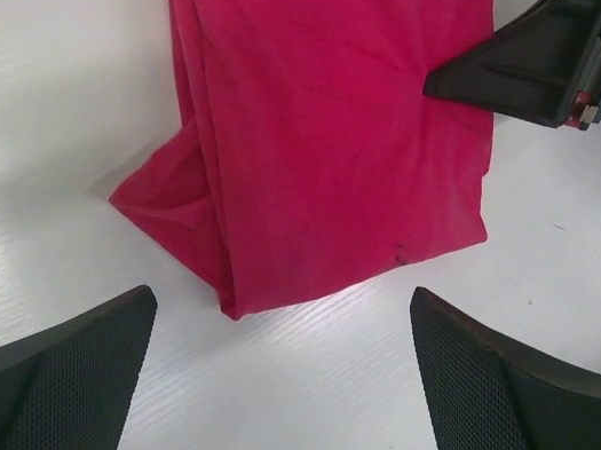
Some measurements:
Question: From the camera, how far is pixel (x=183, y=371)? Measure in centimeters. No need to be exact. Answer in JSON.
Answer: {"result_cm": 24}

Question: At what distance from the camera does the crimson-pink shirt seen at (x=331, y=137) appear? Measure in centimeters. No need to be exact. Answer in JSON.
Answer: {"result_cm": 25}

Question: What's the depth of pixel (x=123, y=8) in this frame? Measure in centimeters. No need to be exact. Answer in JSON.
Answer: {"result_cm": 21}

Question: What's the depth to pixel (x=577, y=143)? Measure in centimeters. No need to be exact. Answer in JSON.
Answer: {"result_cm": 40}

Question: What's the depth of pixel (x=17, y=387) in this frame? Measure in centimeters. No need to be exact. Answer in JSON.
Answer: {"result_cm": 8}

Question: Need to know the nearer one: pixel (x=259, y=206) or pixel (x=474, y=108). Answer in JSON.
Answer: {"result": "pixel (x=259, y=206)"}

Question: In three-dimensional space, how far apart are pixel (x=474, y=108) and the crimson-pink shirt seen at (x=331, y=137)? Measure in centimeters. No need to be exact. Answer in JSON.
Answer: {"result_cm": 11}

